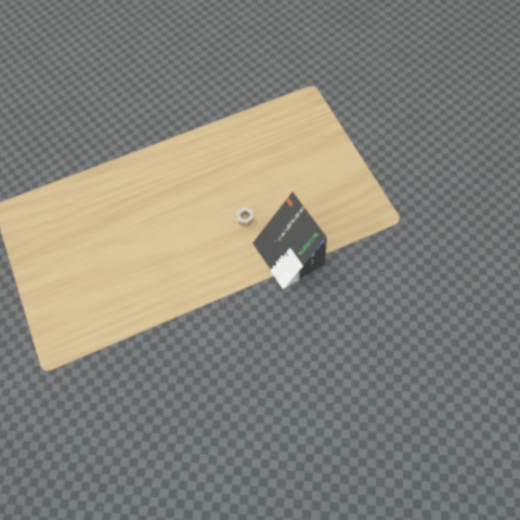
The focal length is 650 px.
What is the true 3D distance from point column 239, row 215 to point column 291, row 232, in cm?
8

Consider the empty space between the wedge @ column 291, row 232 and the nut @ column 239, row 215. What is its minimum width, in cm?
2

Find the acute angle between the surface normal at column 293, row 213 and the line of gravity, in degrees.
49

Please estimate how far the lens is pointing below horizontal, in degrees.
63

